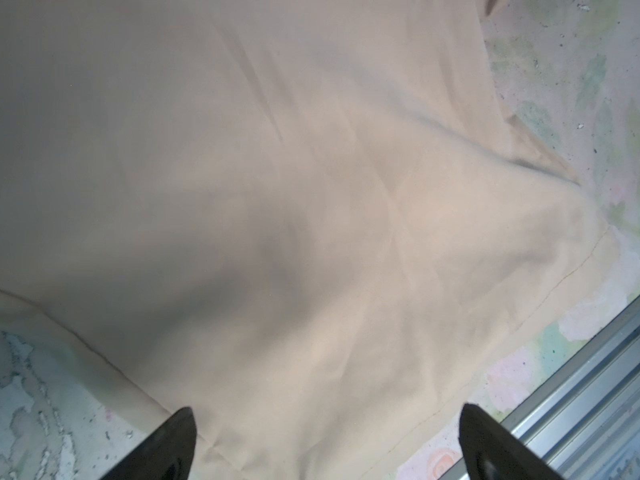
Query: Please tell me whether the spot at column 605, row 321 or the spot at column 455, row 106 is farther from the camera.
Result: spot at column 605, row 321
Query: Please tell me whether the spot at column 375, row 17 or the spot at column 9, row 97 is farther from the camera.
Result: spot at column 375, row 17
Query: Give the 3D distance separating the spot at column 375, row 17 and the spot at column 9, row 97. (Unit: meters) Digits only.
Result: 0.186
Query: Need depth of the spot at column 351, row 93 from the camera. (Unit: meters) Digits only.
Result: 0.161
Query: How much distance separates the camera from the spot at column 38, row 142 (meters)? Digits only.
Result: 0.133
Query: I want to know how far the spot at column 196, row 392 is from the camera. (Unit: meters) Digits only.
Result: 0.149
